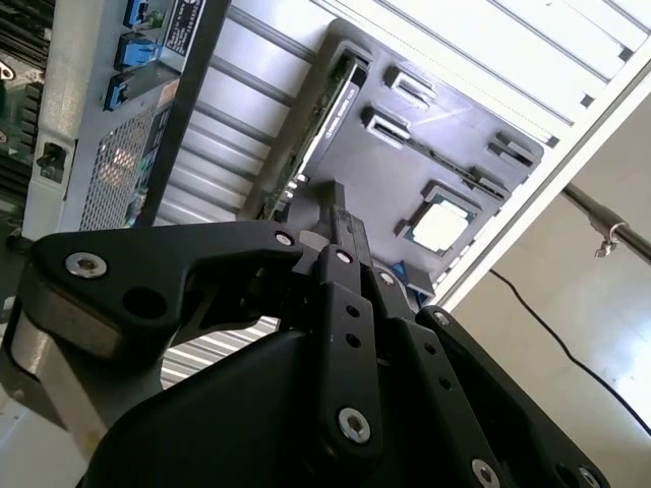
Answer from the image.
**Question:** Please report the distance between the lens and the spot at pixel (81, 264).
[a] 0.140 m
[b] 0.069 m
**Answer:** b

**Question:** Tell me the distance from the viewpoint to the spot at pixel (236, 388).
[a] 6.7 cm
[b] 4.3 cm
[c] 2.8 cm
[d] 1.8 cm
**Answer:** a

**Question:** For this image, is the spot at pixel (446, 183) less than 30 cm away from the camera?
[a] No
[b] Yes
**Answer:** a

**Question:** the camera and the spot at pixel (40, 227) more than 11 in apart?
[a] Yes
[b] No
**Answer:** b

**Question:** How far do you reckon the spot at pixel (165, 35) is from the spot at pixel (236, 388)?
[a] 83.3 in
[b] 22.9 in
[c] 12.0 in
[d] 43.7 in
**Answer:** c

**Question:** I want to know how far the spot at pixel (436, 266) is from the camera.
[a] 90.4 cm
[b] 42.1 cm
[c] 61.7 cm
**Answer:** b

